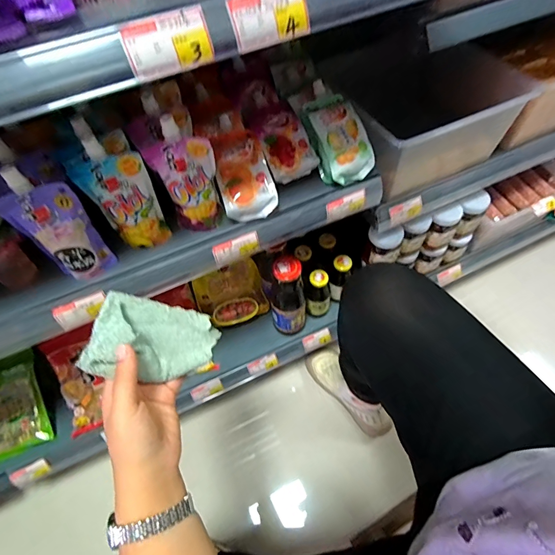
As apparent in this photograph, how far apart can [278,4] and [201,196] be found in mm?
239

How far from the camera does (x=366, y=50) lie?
686 millimetres

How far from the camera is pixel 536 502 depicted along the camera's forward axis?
0.809 ft

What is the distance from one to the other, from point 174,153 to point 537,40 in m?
0.767

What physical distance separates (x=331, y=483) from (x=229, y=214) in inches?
27.93

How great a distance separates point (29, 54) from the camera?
0.915 ft

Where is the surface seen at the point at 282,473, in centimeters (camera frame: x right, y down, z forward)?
(1.3, 48.8, 87.3)

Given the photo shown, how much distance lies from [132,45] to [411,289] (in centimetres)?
40.8

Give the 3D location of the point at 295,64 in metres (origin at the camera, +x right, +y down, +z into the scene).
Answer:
(0.031, -0.361, 0.594)

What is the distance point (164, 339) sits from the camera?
357 millimetres

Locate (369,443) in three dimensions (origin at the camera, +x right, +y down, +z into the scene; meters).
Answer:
(0.220, 0.397, 0.838)

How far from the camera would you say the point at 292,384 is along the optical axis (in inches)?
36.28

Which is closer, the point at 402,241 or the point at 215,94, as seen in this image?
the point at 215,94

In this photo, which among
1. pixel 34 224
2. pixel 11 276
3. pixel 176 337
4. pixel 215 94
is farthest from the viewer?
pixel 215 94

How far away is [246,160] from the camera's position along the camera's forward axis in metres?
0.522

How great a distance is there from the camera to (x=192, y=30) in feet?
0.973

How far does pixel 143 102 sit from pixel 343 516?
36.15 inches

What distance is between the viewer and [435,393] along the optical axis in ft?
1.523

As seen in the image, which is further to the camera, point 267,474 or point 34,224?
point 267,474

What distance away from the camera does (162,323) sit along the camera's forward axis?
1.169ft

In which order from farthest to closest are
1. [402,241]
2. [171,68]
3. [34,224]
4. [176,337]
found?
[402,241] → [34,224] → [176,337] → [171,68]

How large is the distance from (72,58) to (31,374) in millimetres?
695

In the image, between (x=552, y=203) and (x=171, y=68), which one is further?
(x=552, y=203)
